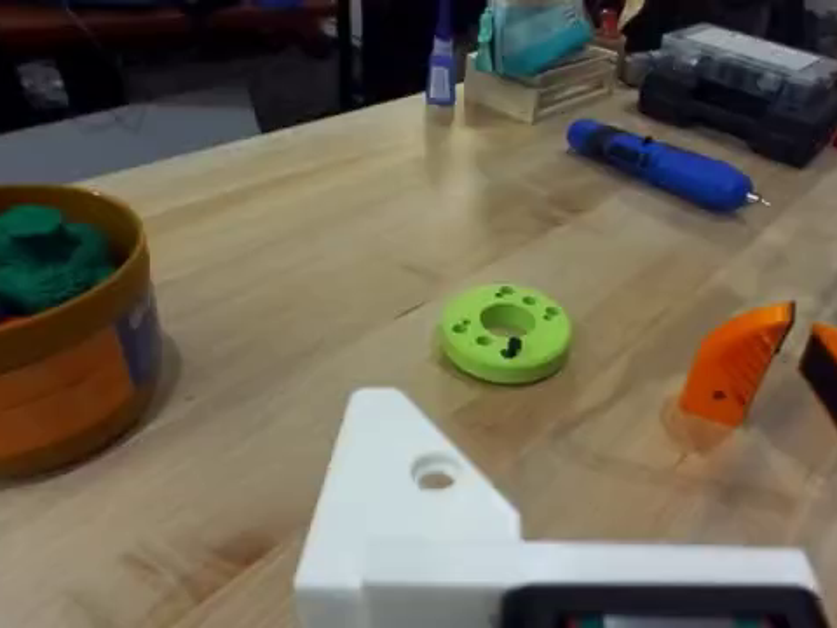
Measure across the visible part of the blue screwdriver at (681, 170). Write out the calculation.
True span ≈ 22.7 cm
Edge pixels: (571, 127), (767, 205)
Span in the image = √((767 − 571)² + (205 − 127)²) = 211 px
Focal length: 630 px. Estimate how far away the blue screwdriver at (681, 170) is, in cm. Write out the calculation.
Depth = focal length × true span / span in the image = 630 × 22.7 / 211 = 67.8 cm
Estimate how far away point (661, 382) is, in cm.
43.1
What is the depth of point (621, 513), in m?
0.344
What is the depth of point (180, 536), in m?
0.302
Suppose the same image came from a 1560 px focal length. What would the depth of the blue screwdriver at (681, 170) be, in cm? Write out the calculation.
Depth = focal length × true span / span in the image = 1560 × 22.7 / 211 = 167.8 cm
